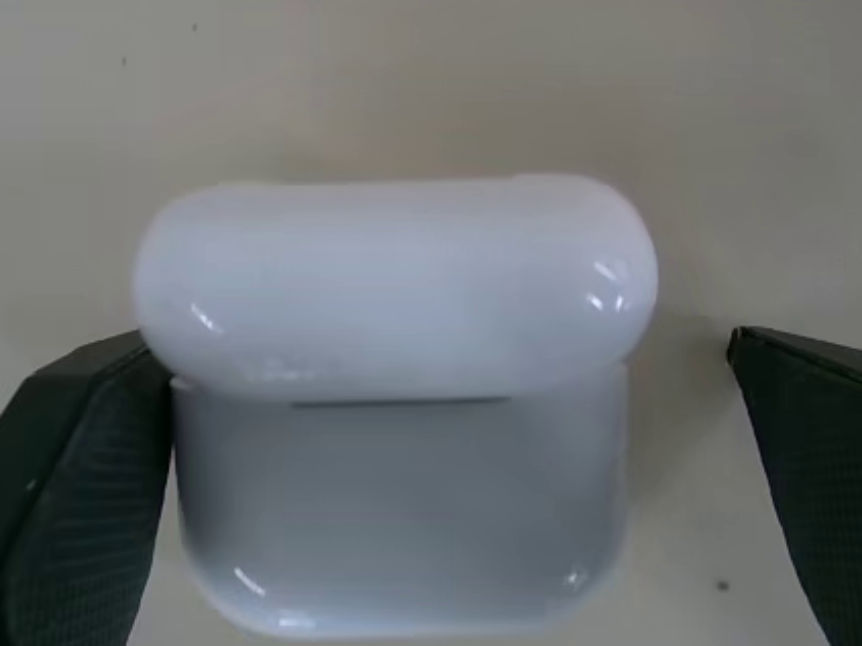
the small rounded white plastic case width estimate	4.6 cm
lens-to-small rounded white plastic case distance	7.5 cm
